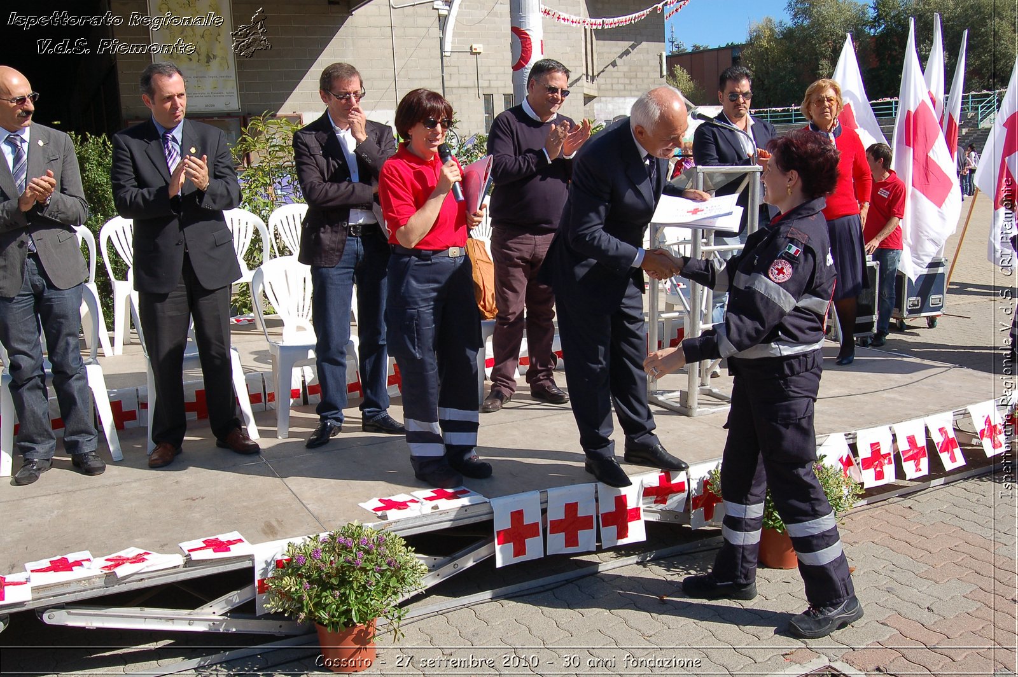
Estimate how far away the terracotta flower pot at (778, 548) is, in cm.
394.7
